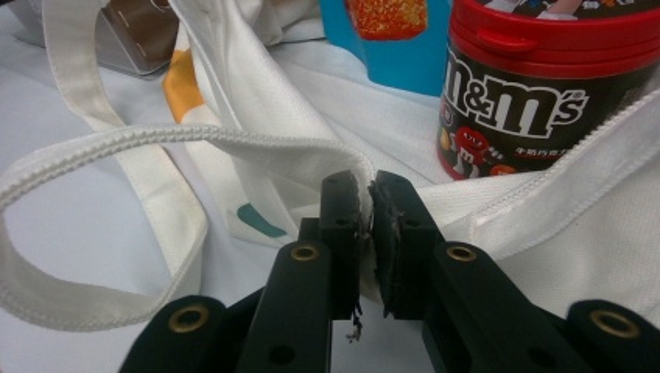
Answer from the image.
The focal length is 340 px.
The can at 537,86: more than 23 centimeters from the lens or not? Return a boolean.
false
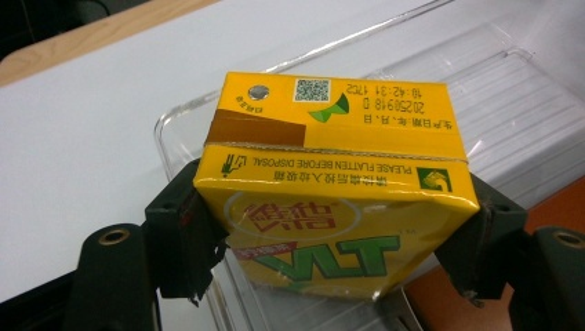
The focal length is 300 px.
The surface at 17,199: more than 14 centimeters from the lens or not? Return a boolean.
true
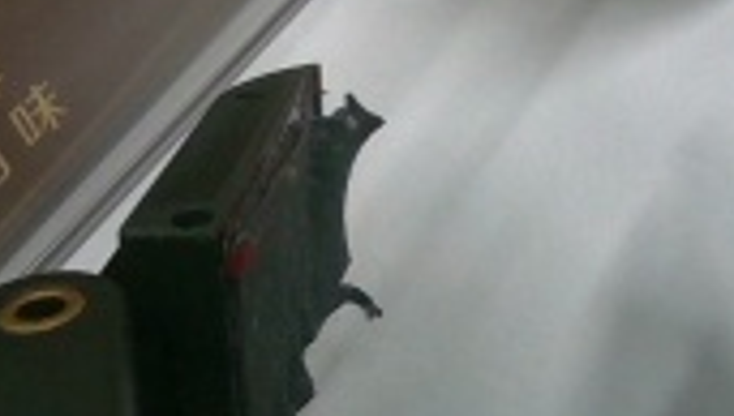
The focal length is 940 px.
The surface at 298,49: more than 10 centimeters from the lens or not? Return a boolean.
true
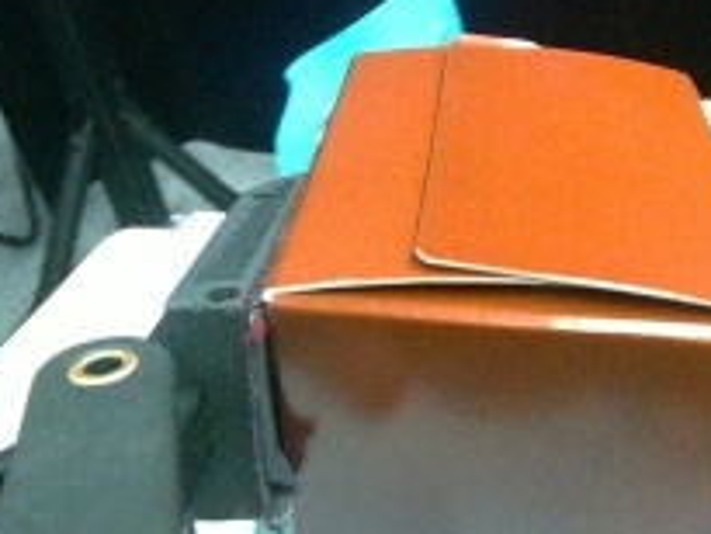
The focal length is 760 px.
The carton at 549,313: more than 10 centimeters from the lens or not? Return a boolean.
false
